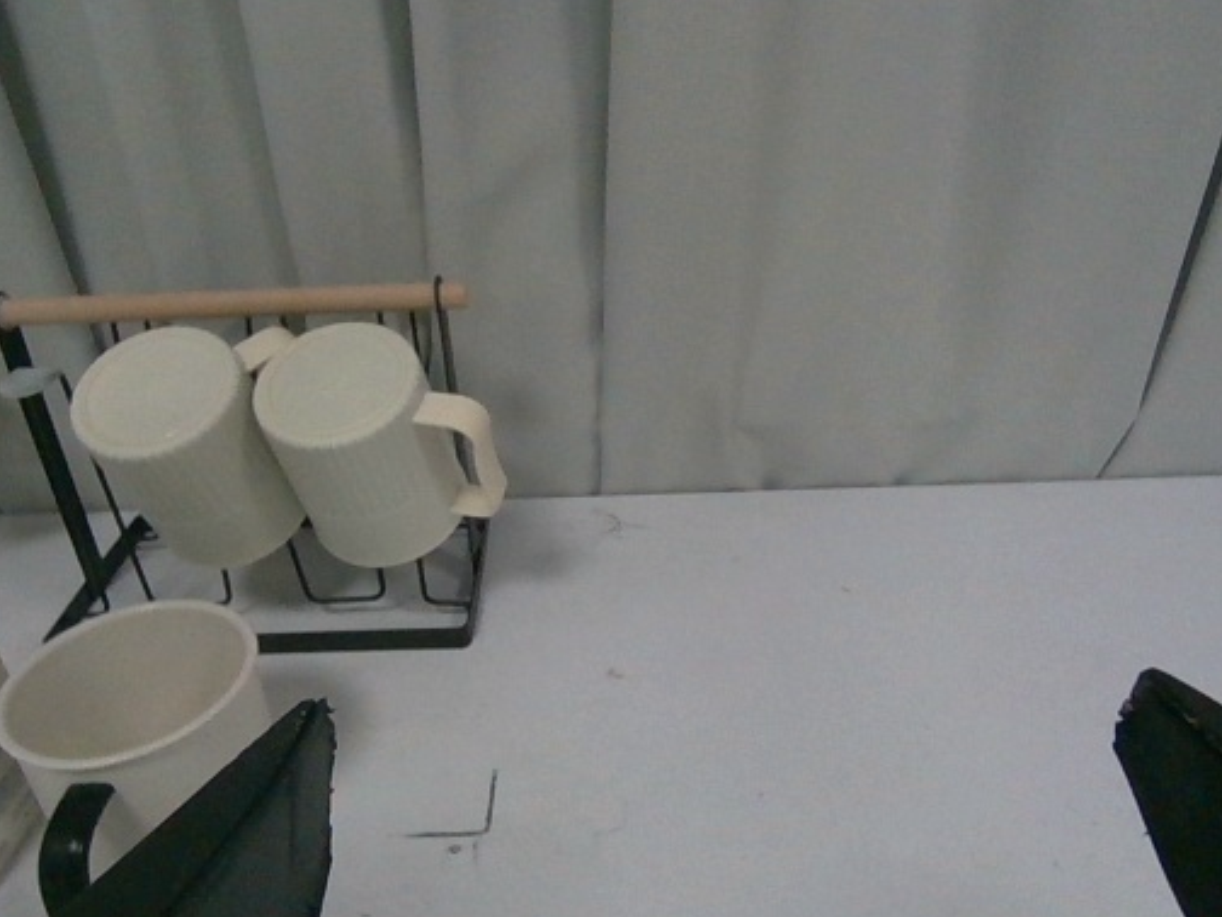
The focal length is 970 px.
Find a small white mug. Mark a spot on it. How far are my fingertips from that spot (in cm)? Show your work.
Where the fingertips would meet: at (685, 706), depth ≈ 10.0 cm
Small white mug: at (163, 403), depth ≈ 41.7 cm
Ahead = object depth - fingertip depth = 41.7 - 10.0 = 31.7 cm
Right of the fingertips ≈ -20.1 cm
Down from the fingertips ≈ -6.0 cm
Distance = √(ahead² + right² + down²) = √(31.7² + (-20.1)² + (-6.0)²) = 38.0 cm
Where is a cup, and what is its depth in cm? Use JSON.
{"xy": [141, 702], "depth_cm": 41.5}
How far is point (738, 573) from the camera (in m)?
0.560
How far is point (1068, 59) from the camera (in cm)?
46.3
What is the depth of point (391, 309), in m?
0.473
